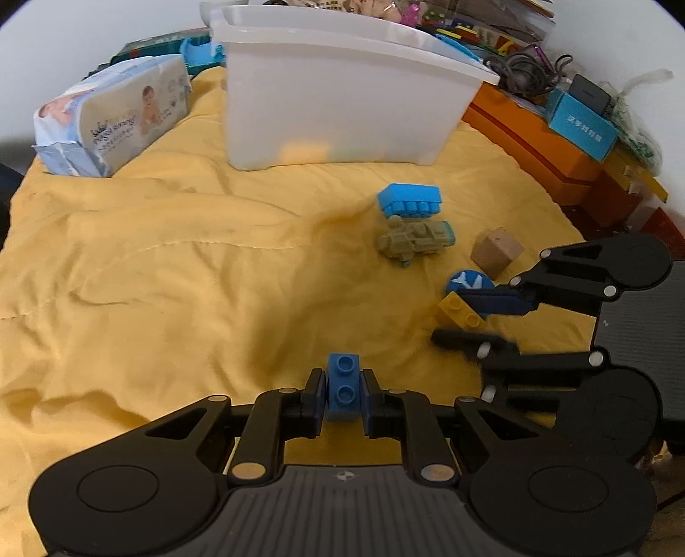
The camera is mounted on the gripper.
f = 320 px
Give me the range from the camera to the spot at pixel (433, 446).
about 7.0 cm
Give me the range from the camera to the spot at pixel (383, 175).
about 30.3 cm
Give me the range from the camera to the spot at pixel (271, 460).
about 6.2 cm
Give me the range from the camera to the spot at pixel (562, 102).
about 28.6 cm
